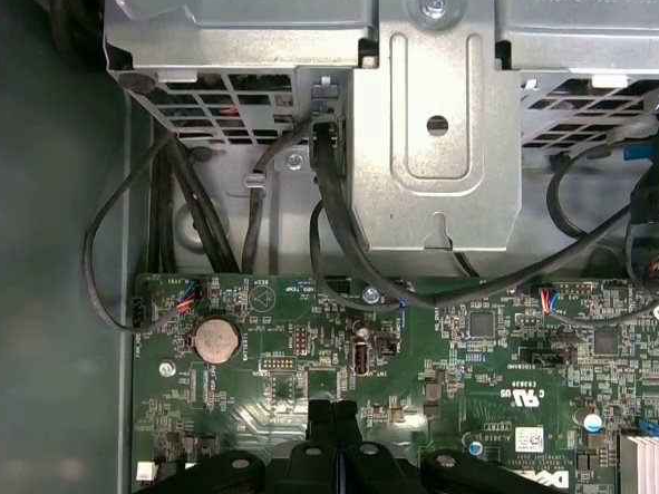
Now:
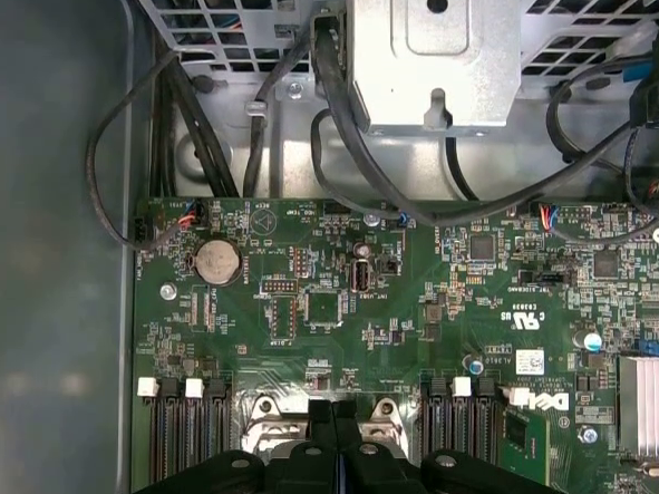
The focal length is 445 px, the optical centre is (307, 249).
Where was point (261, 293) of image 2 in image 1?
[260, 371]
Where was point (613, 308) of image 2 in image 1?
[613, 385]
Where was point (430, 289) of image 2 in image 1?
[430, 366]
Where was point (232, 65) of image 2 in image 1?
[230, 140]
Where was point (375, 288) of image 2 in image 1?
[374, 365]
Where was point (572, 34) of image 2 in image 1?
[573, 122]
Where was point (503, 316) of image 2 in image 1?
[502, 393]
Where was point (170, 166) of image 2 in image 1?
[168, 237]
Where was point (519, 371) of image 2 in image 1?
[518, 449]
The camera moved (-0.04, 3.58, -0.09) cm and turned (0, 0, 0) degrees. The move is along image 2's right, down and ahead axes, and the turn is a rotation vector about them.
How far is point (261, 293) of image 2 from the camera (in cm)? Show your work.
In image 1: (260, 371)
Lens distortion: small
With the camera's turn undone = (260, 371) rotated by (0, 0, 0) degrees = (260, 371)
Shift in y = 371 - 293 = 78 px
Pixels from centre = 371 - 249 = 122 px
Depth = (focal length * move down - pixels from centre * move ahead) / shift = (445 * 3.58 - 122 * (-0.09)) / 78 = (1593.1 - (-10.98)) / 78 = 1604.08 / 78 = 20.6 cm
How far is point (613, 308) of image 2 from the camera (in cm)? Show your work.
In image 1: (613, 385)
Lens distortion: small
With the camera's turn undone = (613, 385) rotated by (0, 0, 0) degrees = (613, 385)
Shift in y = 385 - 308 = 77 px
Pixels from centre = 385 - 249 = 136 px
Depth = (focal length * move down - pixels from centre * move ahead) / shift = (445 * 3.58 - 136 * (-0.09)) / 77 = (1593.1 - (-12.24)) / 77 = 1605.34 / 77 = 20.8 cm
